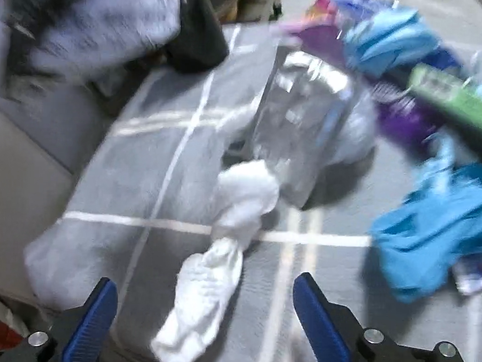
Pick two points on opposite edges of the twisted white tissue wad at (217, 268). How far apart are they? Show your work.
Actual size ~ 3.3 cm
Edges: (190, 256), (240, 278)
Apparent size = sqrt((240 - 190)**2 + (278 - 256)**2) = 55 px
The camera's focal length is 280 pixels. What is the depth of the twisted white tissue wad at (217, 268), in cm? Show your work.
Depth = focal length * actual size / apparent size = 280 * 3.3 / 55 = 16.8 cm
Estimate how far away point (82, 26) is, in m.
0.088
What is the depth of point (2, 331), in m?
0.395
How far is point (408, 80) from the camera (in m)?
0.167
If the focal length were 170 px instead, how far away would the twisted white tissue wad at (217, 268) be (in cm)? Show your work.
Depth = focal length * actual size / apparent size = 170 * 3.3 / 55 = 10.2 cm
